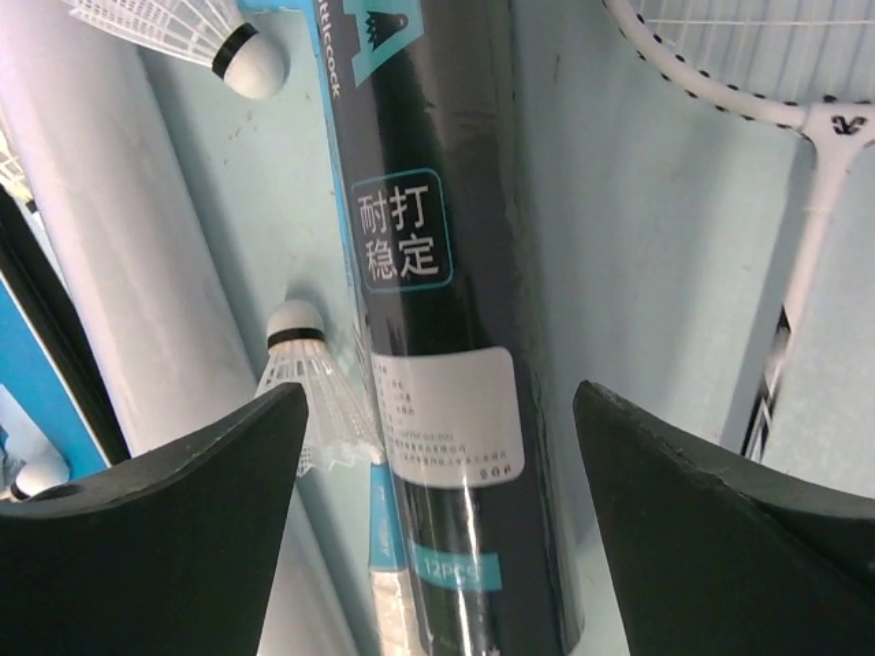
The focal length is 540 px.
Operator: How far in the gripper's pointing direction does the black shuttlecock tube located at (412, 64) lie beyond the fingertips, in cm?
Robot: approx. 7.1 cm
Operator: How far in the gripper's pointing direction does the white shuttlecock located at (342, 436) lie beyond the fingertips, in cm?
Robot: approx. 3.7 cm
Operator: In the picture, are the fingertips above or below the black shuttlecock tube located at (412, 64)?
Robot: below
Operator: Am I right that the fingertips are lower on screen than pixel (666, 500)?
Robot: no
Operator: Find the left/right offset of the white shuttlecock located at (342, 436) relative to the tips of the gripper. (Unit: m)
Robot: 0.046 m to the left
